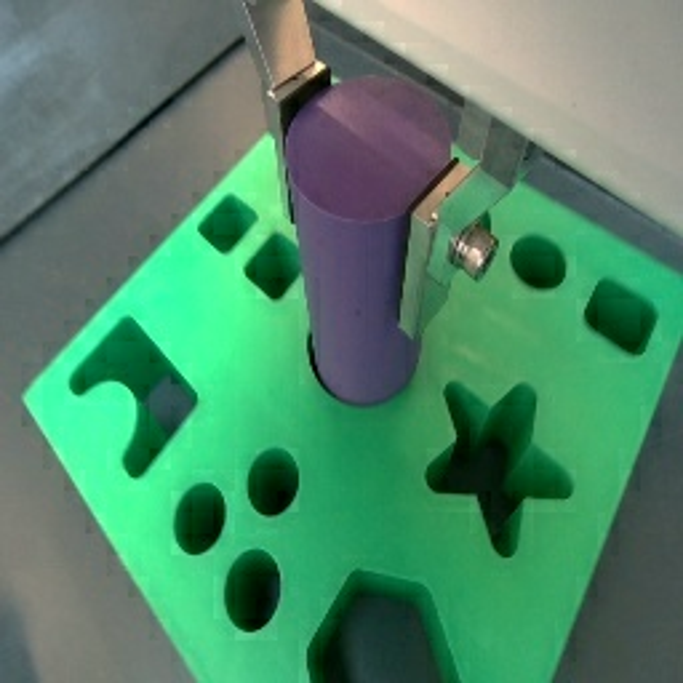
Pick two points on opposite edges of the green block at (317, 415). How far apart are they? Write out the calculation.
True span ≈ 24.3 cm
Endpoints: (87, 327), (610, 527)
Apparent span = sqrt((610 - 87)^2 + (527 - 327)^2) = 560 px
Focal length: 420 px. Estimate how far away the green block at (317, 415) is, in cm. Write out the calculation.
Distance = focal length * true span / apparent span = 420 * 24.3 / 560 = 18.2 cm
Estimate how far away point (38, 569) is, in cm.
21.2
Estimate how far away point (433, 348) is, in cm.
18.9
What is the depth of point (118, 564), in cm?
21.1
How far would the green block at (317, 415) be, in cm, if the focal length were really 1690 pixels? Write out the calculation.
Distance = focal length * true span / apparent span = 1690 * 24.3 / 560 = 73.3 cm
